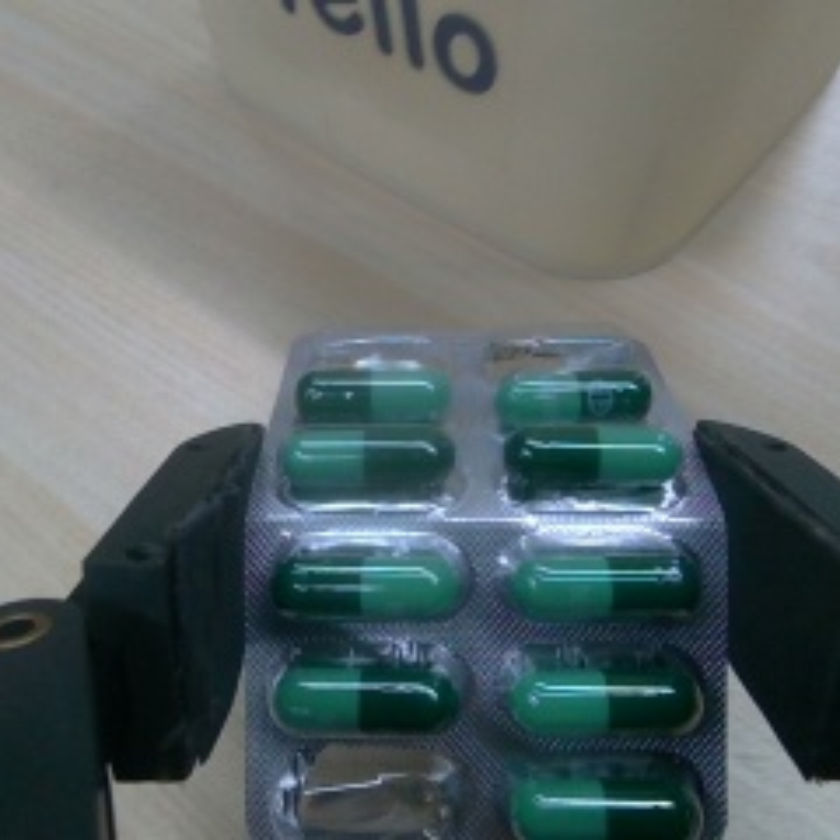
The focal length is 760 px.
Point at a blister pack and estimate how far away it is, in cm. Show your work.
Location: (484, 530)
Edges: (246, 584), (722, 584)
Apparent size = 722 - 246 = 476 px
Real size ≈ 4.9 cm
Depth = focal length * real size / apparent size = 760 * 4.9 / 476 = 7.8 cm
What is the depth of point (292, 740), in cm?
7.8
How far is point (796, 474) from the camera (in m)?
0.082
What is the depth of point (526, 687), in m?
0.076
